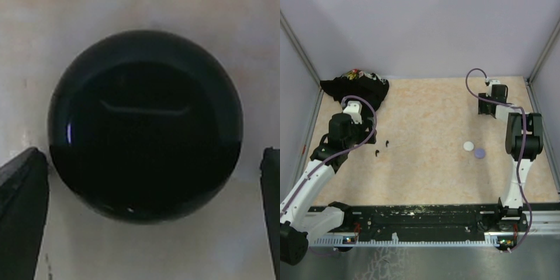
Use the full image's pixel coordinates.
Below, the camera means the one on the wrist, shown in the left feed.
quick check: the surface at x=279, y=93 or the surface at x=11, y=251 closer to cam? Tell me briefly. Should be the surface at x=11, y=251.
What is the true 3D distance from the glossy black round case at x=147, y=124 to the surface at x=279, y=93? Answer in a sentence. That's roughly 4.2 cm.
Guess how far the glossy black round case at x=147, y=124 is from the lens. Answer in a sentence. I'd say 13.3 cm.
